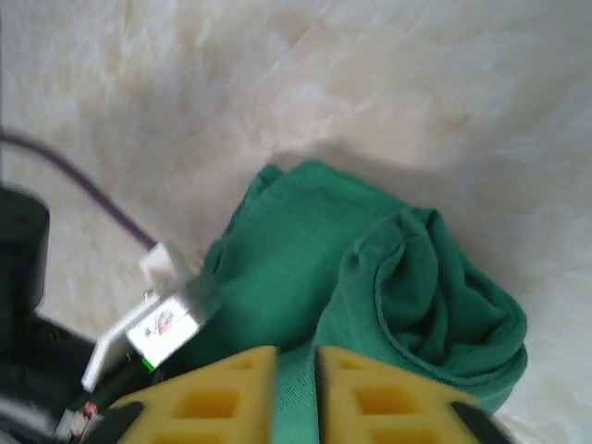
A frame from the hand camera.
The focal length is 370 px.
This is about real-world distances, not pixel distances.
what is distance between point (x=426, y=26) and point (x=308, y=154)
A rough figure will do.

4 inches

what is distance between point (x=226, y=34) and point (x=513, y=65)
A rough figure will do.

9 inches

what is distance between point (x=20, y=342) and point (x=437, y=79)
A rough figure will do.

11 inches

